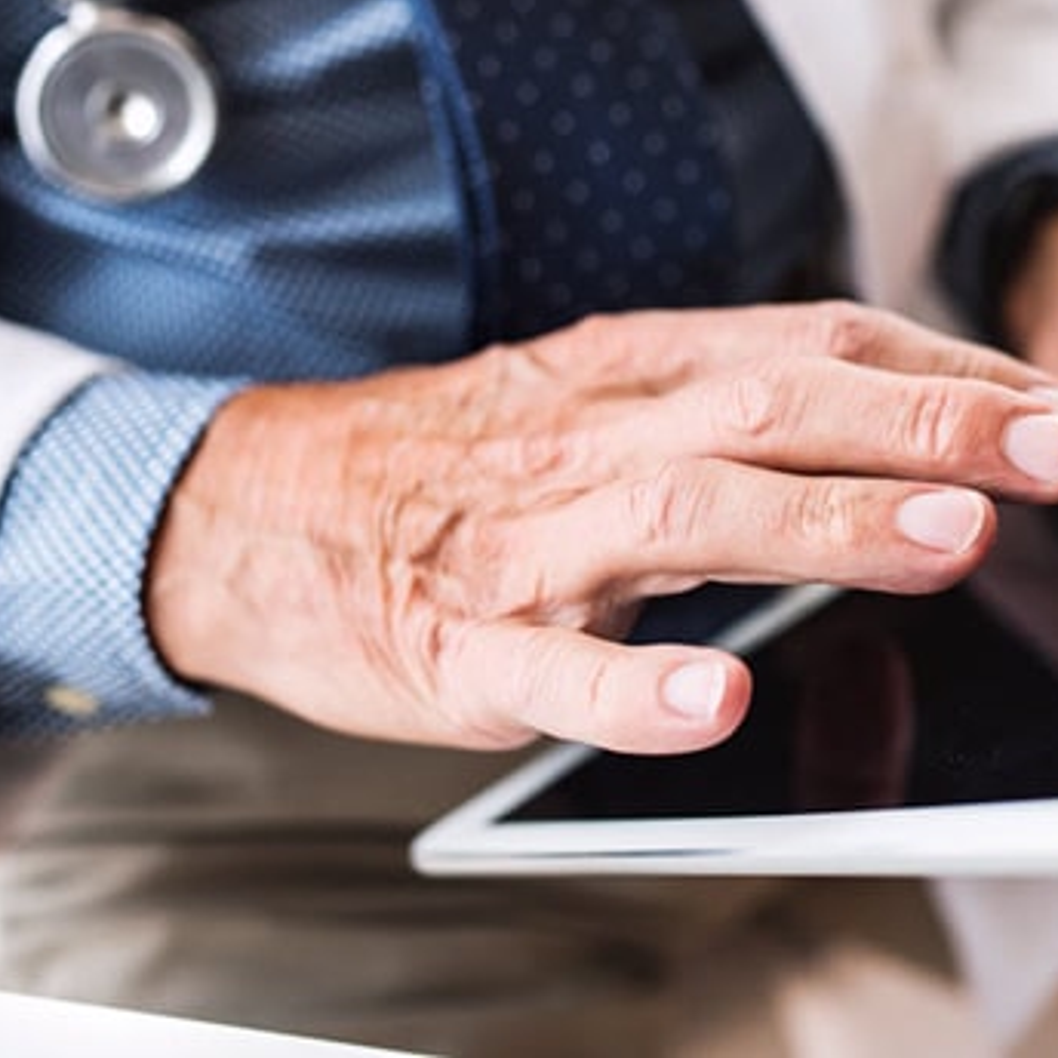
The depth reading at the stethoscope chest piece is 0.68 metres.
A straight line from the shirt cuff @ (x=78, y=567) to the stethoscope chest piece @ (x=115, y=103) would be 0.12 metres long.
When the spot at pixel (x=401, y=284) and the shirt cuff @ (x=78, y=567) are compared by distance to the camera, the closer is the shirt cuff @ (x=78, y=567).
